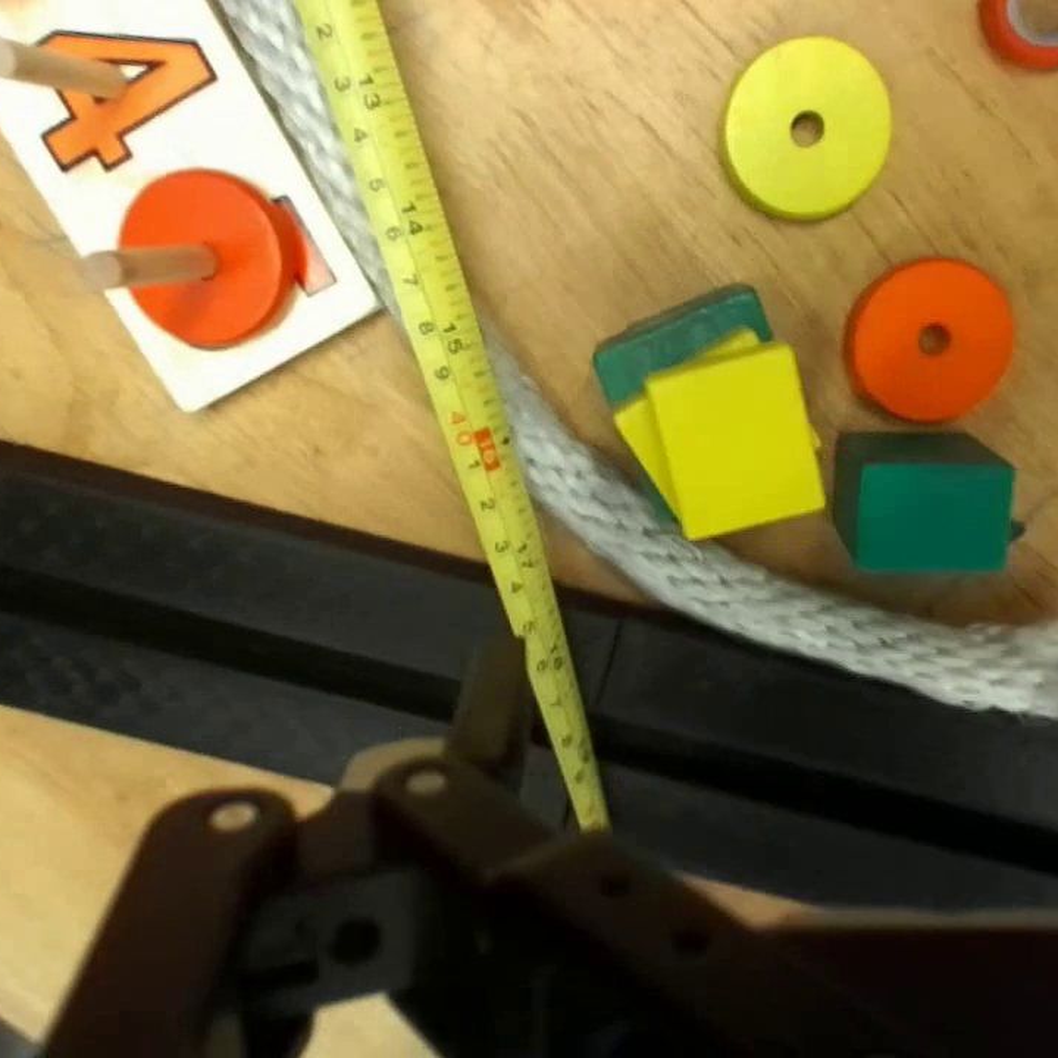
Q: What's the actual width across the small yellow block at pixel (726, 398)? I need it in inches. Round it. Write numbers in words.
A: One inch
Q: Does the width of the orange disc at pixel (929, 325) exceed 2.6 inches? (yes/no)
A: No
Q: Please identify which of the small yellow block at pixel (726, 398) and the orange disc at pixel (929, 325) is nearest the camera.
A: The small yellow block
